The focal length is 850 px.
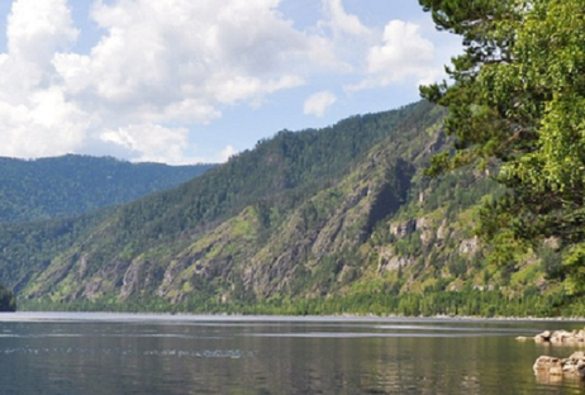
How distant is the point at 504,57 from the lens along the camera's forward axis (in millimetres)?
62113

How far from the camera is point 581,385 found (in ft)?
185

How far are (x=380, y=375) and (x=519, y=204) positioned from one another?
16.1 metres

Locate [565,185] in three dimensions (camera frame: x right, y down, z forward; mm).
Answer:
(15332, -584, 50116)

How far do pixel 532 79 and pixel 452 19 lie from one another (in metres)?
13.5

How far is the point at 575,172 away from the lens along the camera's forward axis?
4673 cm

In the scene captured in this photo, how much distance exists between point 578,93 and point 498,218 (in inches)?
532

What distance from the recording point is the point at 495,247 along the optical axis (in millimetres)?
61418

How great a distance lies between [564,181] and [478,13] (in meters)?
16.9

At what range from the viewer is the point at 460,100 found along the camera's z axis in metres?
61.1

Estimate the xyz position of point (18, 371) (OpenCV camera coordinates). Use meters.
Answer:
(-21.04, 13.35, 62.63)

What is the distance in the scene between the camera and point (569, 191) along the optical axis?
191ft

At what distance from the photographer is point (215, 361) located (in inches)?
3061

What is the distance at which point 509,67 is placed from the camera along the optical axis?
50674 mm

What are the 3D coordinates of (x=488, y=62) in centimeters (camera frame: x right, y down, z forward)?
(1299, -897, 5953)

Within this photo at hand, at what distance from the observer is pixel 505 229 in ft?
202
